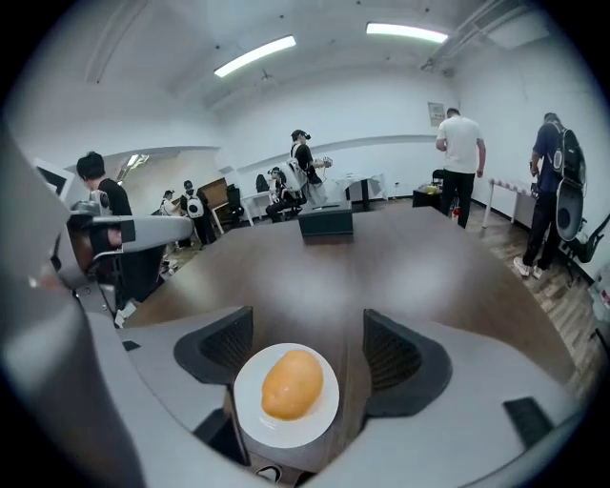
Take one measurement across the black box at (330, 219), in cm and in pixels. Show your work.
True size ≈ 19.4 cm
Opposite edges: (299, 222), (352, 218)
Apparent size = √((352 - 299)² + (222 - 218)²) = 53 px
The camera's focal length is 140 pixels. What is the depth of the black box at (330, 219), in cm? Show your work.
Distance from the camera = focal length × true size / apparent size = 140 × 19.4 / 53 = 51.2 cm
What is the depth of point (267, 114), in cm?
230.5
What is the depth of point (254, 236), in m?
0.737
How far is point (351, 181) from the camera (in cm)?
200.2
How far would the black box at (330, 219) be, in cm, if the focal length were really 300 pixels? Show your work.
Distance from the camera = focal length × true size / apparent size = 300 × 19.4 / 53 = 109.8 cm
